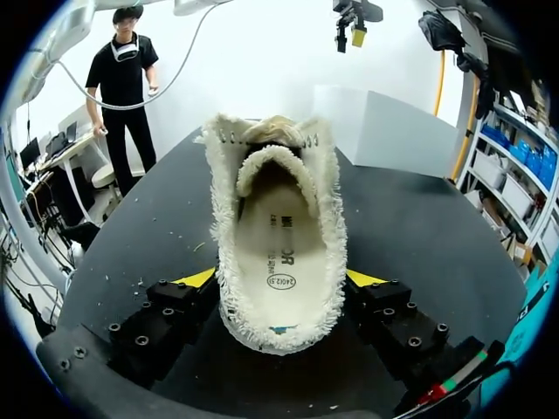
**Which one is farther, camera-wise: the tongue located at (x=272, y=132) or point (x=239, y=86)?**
Point (x=239, y=86).

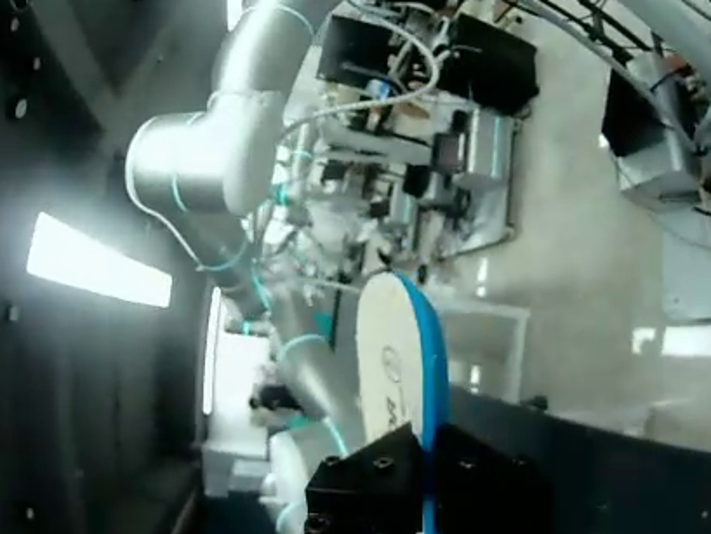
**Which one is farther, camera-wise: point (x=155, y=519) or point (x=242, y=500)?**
Point (x=155, y=519).

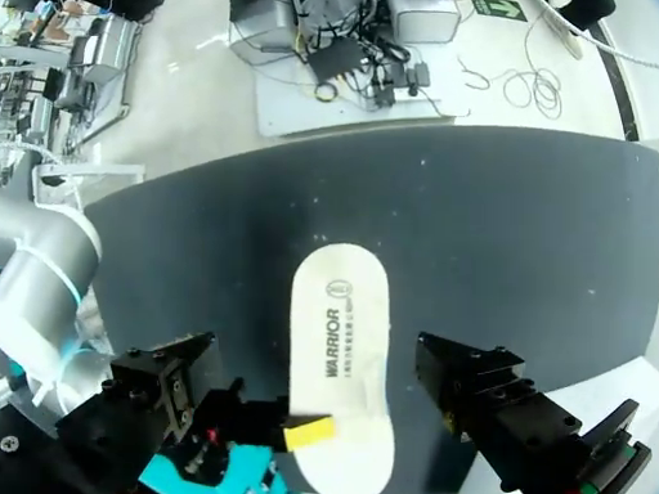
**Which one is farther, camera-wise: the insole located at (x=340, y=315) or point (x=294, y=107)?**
Point (x=294, y=107).

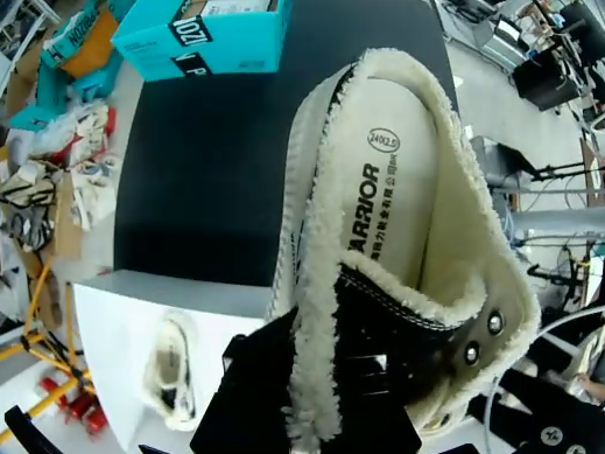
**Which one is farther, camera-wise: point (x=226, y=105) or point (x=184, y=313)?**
Point (x=226, y=105).

